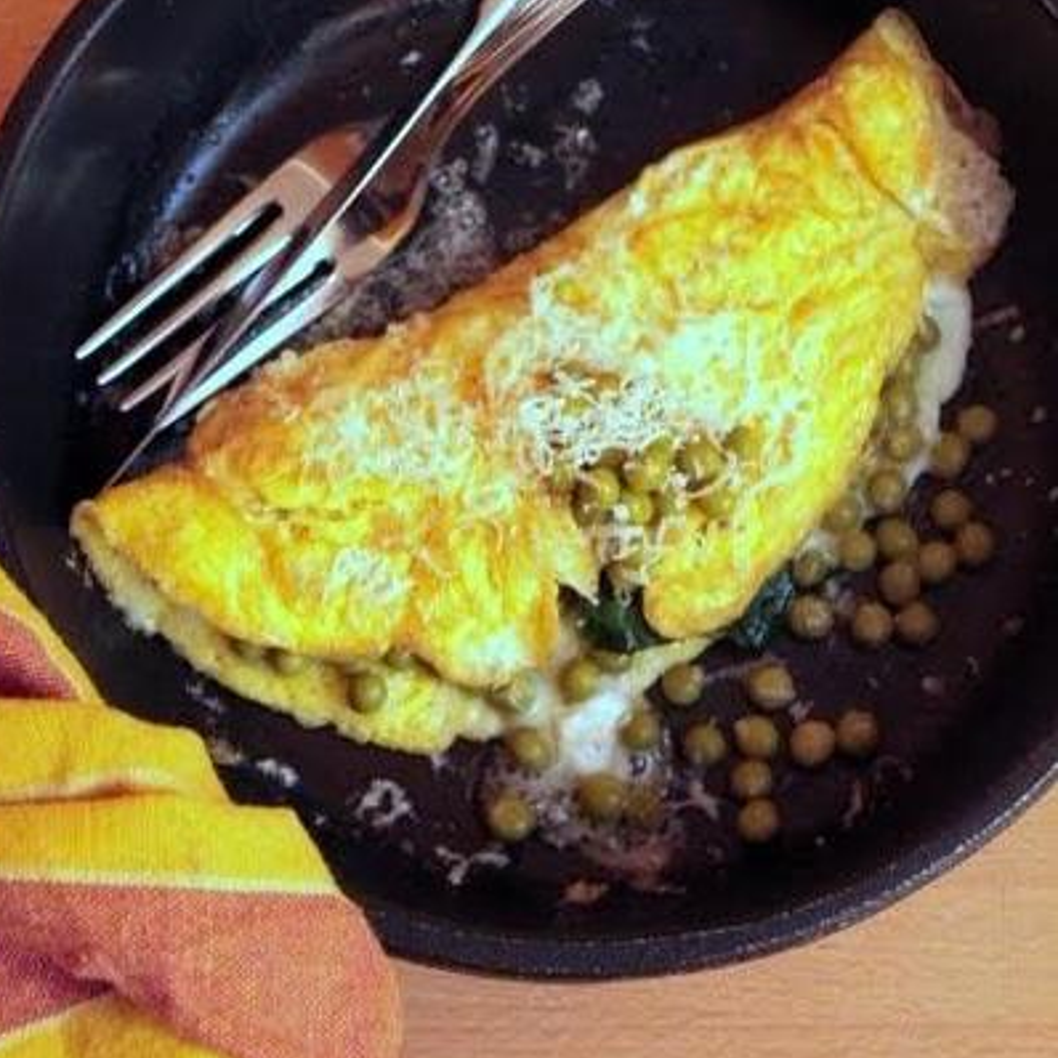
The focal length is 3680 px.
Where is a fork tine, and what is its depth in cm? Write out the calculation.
Pixel: (192, 352)
Endpoints: (118, 410), (296, 272)
Span in pixels = sqrt((296 - 118)^2 + (410 - 272)^2) = 225 px
Real span: about 4.1 cm
Depth = focal length * real span / span in pixels = 3680 * 4.1 / 225 = 67.1 cm
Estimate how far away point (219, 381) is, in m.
0.671
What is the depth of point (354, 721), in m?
0.660
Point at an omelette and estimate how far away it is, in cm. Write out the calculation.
Pixel: (575, 426)
Endpoints: (192, 657), (998, 171)
Span in pixels = sqrt((998 - 192)^2 + (657 - 171)^2) = 941 px
Real span: about 16.8 cm
Depth = focal length * real span / span in pixels = 3680 * 16.8 / 941 = 65.7 cm
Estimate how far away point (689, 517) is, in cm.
65.1
